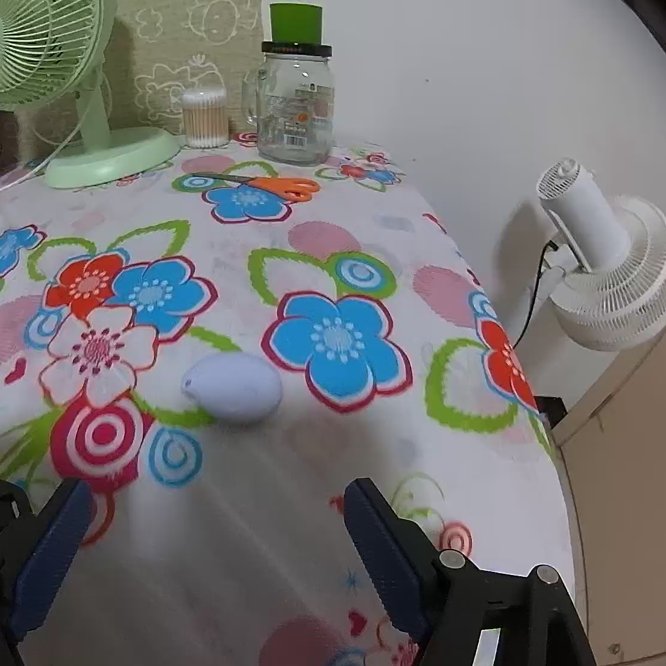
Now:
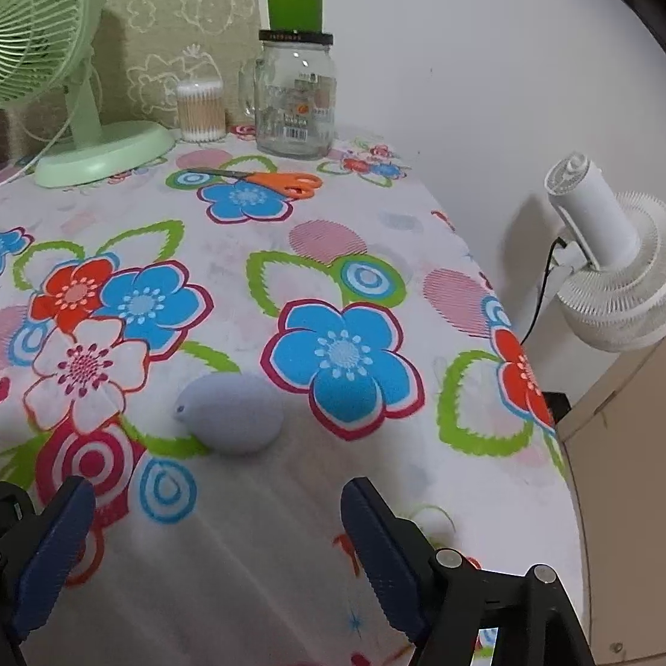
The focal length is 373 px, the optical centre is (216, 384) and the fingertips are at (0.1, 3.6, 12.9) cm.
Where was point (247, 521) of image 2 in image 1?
[249, 484]
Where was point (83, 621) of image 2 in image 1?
[92, 582]
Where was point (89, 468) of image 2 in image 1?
[101, 438]
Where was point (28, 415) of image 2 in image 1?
[43, 392]
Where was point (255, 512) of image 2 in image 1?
[256, 475]
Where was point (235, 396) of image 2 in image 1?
[238, 374]
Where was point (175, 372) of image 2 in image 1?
[183, 353]
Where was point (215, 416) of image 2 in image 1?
[219, 391]
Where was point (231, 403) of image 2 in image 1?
[234, 380]
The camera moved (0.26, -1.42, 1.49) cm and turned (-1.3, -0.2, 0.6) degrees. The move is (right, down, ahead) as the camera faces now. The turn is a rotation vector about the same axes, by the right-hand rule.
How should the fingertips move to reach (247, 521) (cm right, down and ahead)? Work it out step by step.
Match in image 1: (249, 484)
Lens distortion: too large to triangulate
Estimated depth ≈ 13.3 cm
Right of the camera ≈ 1.2 cm
Down from the camera ≈ 5.2 cm
From the fingertips = (right, down, depth) - fingertips = (1.2, 5.2, 13.3) - (0.1, 3.6, 12.9) = (1.1, 1.6, 0.4) cm
Between the fingers? maybe
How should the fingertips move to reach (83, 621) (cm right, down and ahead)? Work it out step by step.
Match in image 1: (92, 582)
Lens distortion: too large to triangulate
Estimated depth ≈ 11.3 cm
Right of the camera ≈ -5.0 cm
Down from the camera ≈ 8.9 cm
From the fingertips = (right, down, depth) - fingertips = (-5.0, 8.9, 11.3) - (0.1, 3.6, 12.9) = (-5.1, 5.3, -1.6) cm
Between the fingers? no
